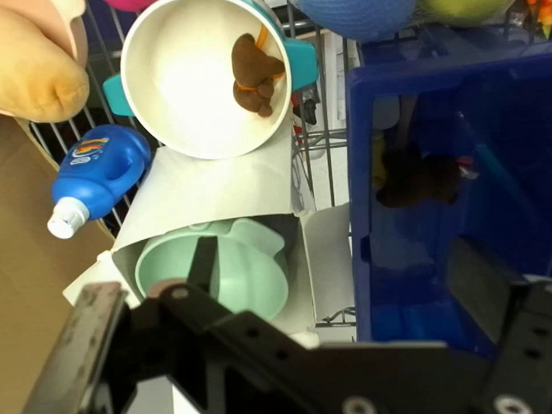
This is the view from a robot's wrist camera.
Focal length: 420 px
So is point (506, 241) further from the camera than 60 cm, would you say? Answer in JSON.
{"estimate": false}
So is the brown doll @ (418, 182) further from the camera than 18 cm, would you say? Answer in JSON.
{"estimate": true}
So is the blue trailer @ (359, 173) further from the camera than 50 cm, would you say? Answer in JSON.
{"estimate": false}
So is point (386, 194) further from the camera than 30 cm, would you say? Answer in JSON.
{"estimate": true}
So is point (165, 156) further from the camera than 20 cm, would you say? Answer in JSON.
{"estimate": true}
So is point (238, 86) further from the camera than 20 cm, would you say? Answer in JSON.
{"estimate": true}
